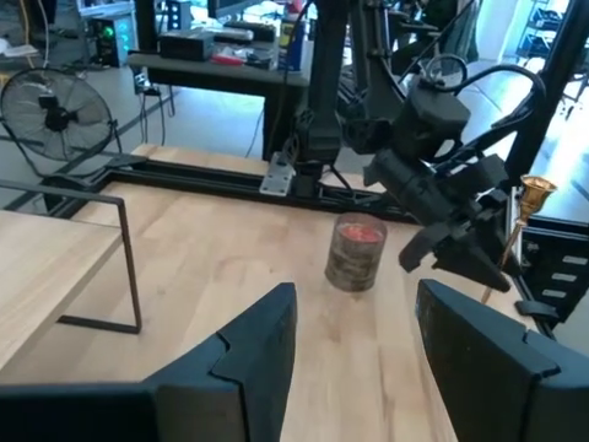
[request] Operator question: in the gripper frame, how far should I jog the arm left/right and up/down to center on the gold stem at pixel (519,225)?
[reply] Right: 7.6in, down: 3.2in
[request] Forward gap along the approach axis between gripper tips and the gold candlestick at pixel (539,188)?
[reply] 10.0in
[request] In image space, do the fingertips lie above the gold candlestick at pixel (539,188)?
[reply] No
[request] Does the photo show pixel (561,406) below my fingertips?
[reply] Yes
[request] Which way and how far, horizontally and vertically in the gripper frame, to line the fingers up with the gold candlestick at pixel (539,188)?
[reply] Right: 7.5in, down: 1.4in
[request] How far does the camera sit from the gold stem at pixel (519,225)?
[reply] 15.6in
